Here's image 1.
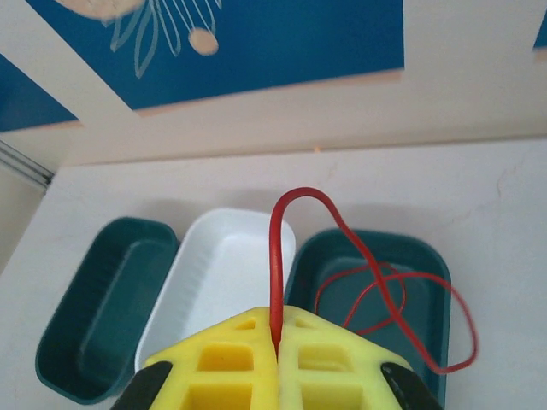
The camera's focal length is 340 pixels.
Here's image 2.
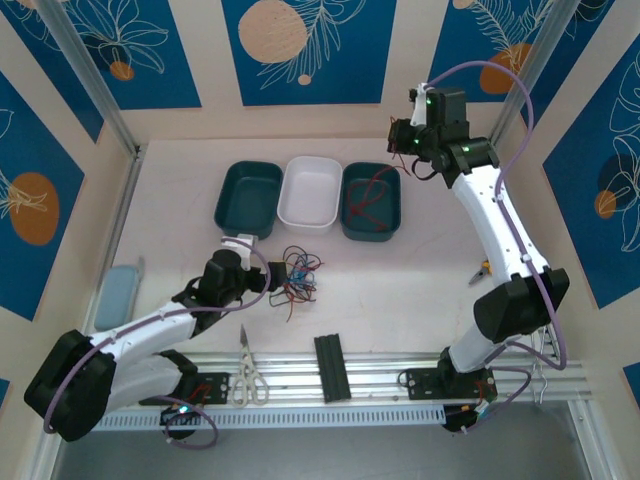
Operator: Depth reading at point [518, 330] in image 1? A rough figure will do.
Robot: 0.34 m.
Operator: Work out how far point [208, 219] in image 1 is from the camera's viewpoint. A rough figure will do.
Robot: The camera is 0.48 m from point [208, 219] in image 1.
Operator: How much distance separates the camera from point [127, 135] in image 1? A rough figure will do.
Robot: Close to 0.61 m.
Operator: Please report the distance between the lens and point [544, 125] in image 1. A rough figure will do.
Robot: Around 0.42 m.
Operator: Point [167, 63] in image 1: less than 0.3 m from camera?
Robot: no
